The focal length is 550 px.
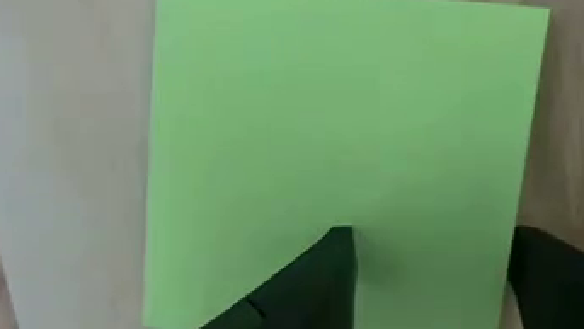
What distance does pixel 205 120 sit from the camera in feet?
0.379

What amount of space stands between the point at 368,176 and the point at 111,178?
0.061 m

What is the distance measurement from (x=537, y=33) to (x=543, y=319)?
0.160 ft

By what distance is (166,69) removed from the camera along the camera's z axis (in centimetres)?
11.7

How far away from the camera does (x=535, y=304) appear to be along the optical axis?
0.088m

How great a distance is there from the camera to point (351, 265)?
0.093 m

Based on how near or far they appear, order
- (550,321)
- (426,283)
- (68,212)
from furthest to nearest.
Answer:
(68,212)
(426,283)
(550,321)

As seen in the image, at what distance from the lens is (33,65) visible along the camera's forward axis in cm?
13.5

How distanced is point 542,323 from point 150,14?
0.324 feet

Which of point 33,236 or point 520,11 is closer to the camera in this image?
point 520,11

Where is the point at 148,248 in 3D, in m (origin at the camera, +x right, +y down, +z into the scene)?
(-0.030, 0.018, 0.125)

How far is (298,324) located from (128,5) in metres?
0.085

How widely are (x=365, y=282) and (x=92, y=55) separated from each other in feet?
0.253

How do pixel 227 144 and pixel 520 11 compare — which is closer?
pixel 520 11

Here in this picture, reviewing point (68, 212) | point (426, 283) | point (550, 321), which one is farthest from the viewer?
point (68, 212)

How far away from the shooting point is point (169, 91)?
0.386ft

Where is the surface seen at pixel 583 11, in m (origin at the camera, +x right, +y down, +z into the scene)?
(0.053, -0.028, 0.093)

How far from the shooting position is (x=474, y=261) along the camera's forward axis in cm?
10.1

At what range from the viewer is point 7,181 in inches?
5.58

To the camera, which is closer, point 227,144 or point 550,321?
point 550,321

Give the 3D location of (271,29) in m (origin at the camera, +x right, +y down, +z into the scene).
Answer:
(-0.003, -0.026, 0.107)

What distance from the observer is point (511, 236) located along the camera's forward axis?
0.098 m
